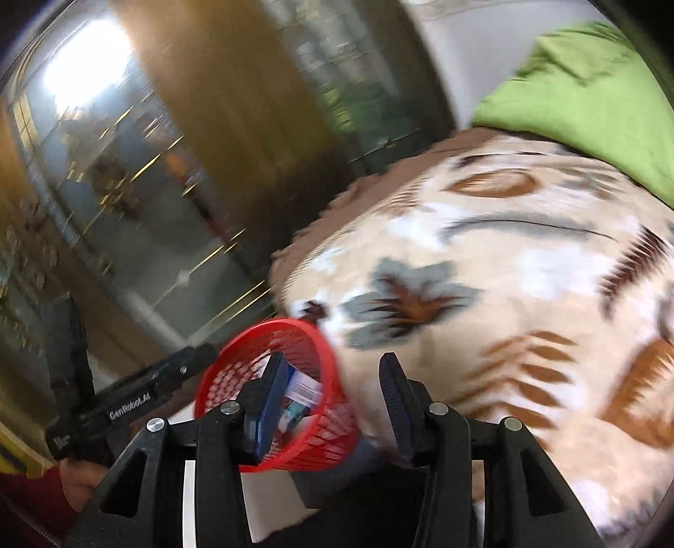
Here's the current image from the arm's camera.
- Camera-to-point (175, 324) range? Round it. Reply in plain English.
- The z-distance from the camera to point (175, 324) is 79 centimetres.
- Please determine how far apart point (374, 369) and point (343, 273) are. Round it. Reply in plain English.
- The actual distance between point (374, 369) and point (343, 273) is close to 15 centimetres.
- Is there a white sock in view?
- no
